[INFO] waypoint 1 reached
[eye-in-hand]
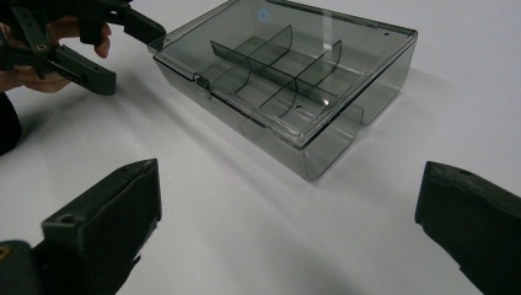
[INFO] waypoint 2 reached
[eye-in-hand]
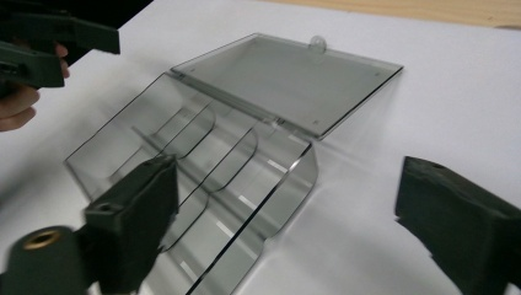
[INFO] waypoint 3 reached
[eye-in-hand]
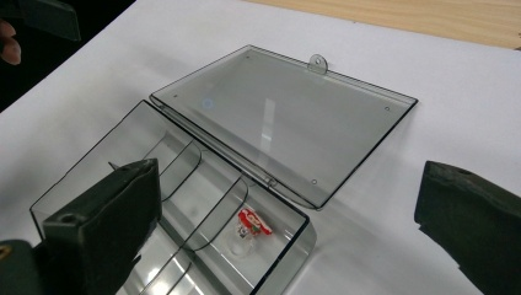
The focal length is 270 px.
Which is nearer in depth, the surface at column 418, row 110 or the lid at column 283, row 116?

the surface at column 418, row 110

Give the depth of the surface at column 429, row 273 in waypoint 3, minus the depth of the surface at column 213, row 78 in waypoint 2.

-17.1 centimeters

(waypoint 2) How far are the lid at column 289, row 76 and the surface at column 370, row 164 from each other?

about 12.7 centimeters

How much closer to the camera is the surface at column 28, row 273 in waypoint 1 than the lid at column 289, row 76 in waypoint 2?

22.5 centimeters

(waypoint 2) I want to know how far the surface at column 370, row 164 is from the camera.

about 19.0 centimeters

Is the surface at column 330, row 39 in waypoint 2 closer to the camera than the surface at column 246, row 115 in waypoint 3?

no

